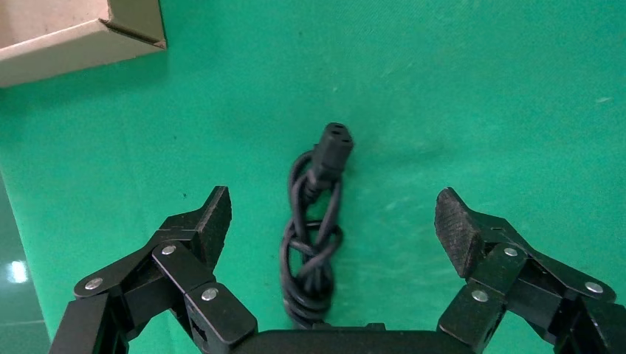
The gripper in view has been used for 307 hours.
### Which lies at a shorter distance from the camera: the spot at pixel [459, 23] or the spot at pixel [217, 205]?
the spot at pixel [217, 205]

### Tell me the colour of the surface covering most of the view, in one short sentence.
The surface is green.

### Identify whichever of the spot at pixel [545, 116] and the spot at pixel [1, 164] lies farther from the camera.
the spot at pixel [1, 164]

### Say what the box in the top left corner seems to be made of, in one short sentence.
The box seems to be made of cardboard.

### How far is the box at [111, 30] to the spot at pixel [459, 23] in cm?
21.6 centimeters

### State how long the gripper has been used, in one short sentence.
The gripper has been used for 307 hours.

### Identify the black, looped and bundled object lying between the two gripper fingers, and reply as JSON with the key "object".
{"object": "power cord"}

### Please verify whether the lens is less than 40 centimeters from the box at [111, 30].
yes

